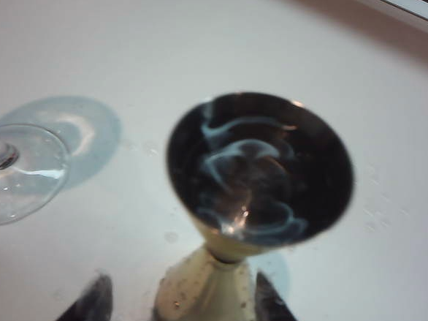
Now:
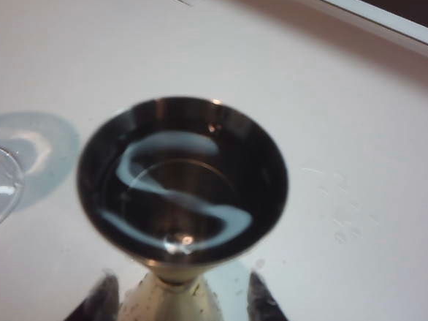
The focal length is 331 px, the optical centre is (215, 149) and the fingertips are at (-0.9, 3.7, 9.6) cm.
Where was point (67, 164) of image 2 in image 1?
[110, 147]
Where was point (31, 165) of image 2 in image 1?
[76, 147]
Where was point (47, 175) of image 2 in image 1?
[91, 157]
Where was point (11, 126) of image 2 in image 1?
[56, 109]
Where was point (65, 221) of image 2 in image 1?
[110, 201]
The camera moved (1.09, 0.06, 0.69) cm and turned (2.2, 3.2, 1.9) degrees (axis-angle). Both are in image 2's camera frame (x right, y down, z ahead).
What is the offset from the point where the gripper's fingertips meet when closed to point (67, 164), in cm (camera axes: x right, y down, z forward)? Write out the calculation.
Same point in image 1: (110, 147)
Lens distortion: small
With the camera's turn undone = (110, 147) rotated by (-2.2, -3.2, -1.9) degrees = (89, 164)
Parallax in x = 89 - 67 = 22 px
Pixels from centre = 89 - 215 = -126 px
Depth = (focal length × move right - pixels from centre × move ahead) / parallax = (331 × 1.09 - (-126) × 0.69) / 22 = (360.79 - (-86.94)) / 22 = 447.73 / 22 = 20.4 cm
Right of the camera = (x - centre x) × depth / focal length = (67 - 215) × 20.4 / 331 = -9.1 cm
Down from the camera = (y - centre y) × depth / focal length = (164 - 149) × 20.4 / 331 = 0.9 cm
From the fingertips = (right, down, depth) - fingertips = (-9.1, 0.9, 20.4) - (-0.9, 3.7, 9.6) = (-8.2, -2.8, 10.8) cm
Between the fingers? no
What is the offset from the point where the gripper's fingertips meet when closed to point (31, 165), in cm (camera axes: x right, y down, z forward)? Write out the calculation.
Same point in image 1: (76, 147)
Lens distortion: small
With the camera's turn undone = (76, 147) rotated by (-2.2, -3.2, -1.9) degrees = (54, 165)
Parallax in x = 54 - 31 = 23 px
Pixels from centre = 54 - 215 = -161 px
Depth = (focal length × move right - pixels from centre × move ahead) / parallax = (331 × 1.09 - (-161) × 0.69) / 23 = (360.79 - (-111.09)) / 23 = 471.88 / 23 = 20.5 cm
Right of the camera = (x - centre x) × depth / focal length = (31 - 215) × 20.5 / 331 = -11.4 cm
Down from the camera = (y - centre y) × depth / focal length = (165 - 149) × 20.5 / 331 = 1.0 cm
From the fingertips = (right, down, depth) - fingertips = (-11.4, 1.0, 20.5) - (-0.9, 3.7, 9.6) = (-10.5, -2.7, 10.9) cm
Between the fingers? no
